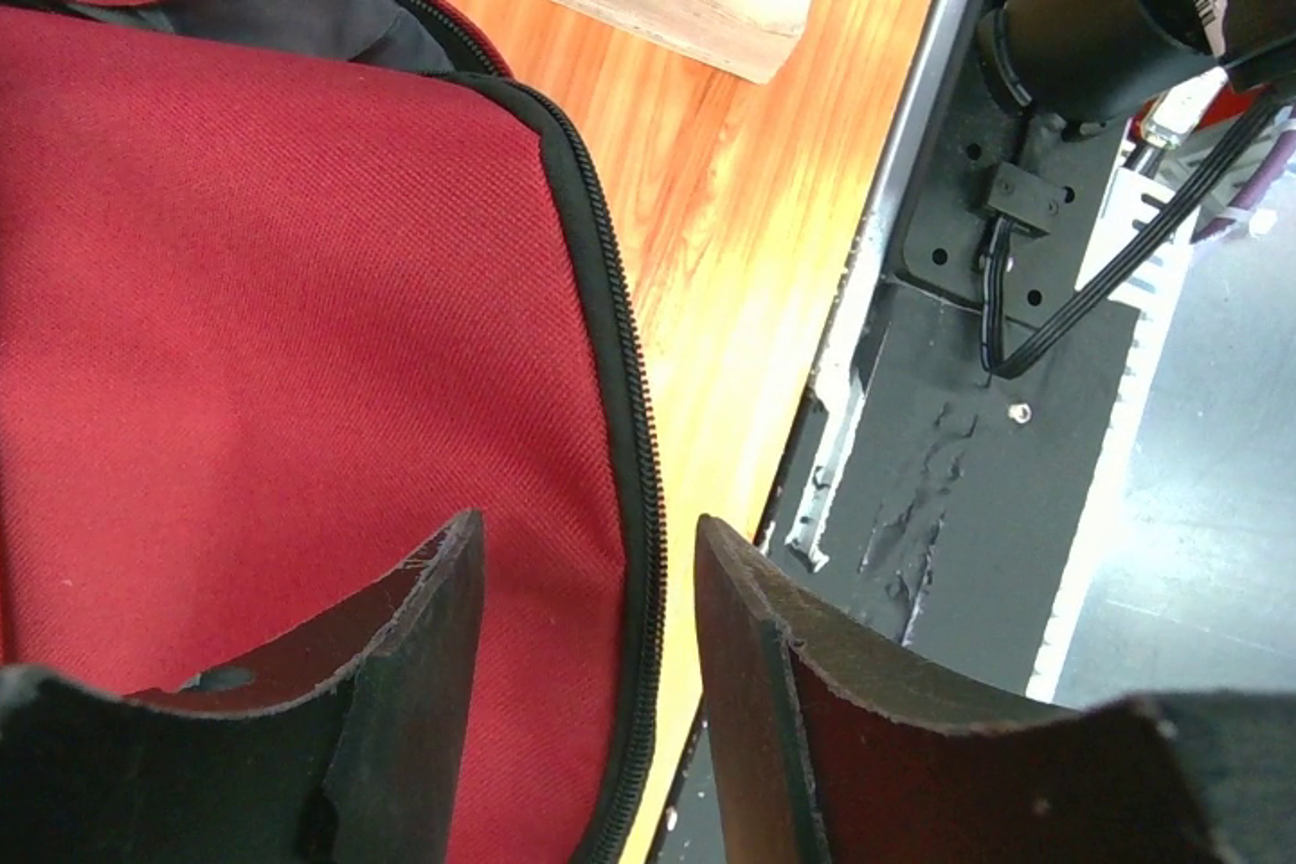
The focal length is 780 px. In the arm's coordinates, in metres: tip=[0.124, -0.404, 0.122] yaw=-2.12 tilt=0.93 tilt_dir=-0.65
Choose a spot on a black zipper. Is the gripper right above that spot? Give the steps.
Black zipper: pixel (638, 414)
Where the gripper would land: (585, 528)
Error right in the image ~ 0.008 m
Error up in the image ~ 0.022 m
Image right, in the arm's axes = (cos(yaw), sin(yaw)) = (cos(-2.12), sin(-2.12)) = (-0.522, -0.853)
Image up, in the arm's axes = (-sin(yaw), cos(yaw)) = (0.853, -0.522)
Move = error right * image right + error up * image up = 0.008 * (-0.522, -0.853) + 0.022 * (0.853, -0.522) = (0.015, -0.018) m
Target = tip + move = (0.124, -0.404) + (0.015, -0.018) = (0.139, -0.422) m
Length of the move = sqrt(0.015**2 + (-0.018)**2) = 0.023 m
Lined up (within 0.02 m)? 0.023 >= 0.02, so no
